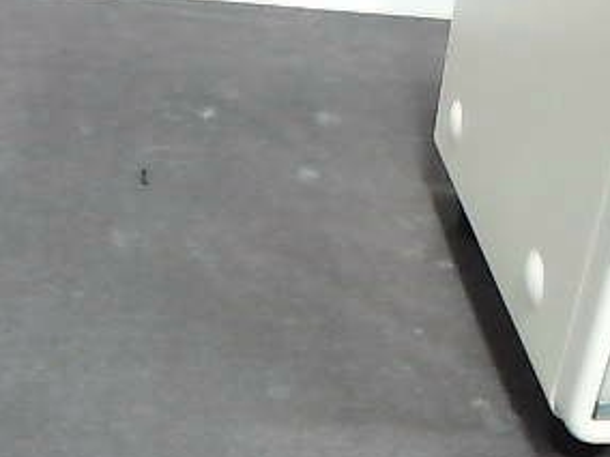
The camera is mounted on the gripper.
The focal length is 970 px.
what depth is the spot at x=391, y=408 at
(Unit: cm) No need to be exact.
33cm
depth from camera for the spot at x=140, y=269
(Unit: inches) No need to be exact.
15in
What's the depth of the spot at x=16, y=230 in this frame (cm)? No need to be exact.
41cm
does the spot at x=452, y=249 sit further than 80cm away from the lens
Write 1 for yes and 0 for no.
0
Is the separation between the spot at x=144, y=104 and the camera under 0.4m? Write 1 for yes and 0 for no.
0
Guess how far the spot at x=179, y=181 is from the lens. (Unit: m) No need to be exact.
0.46m
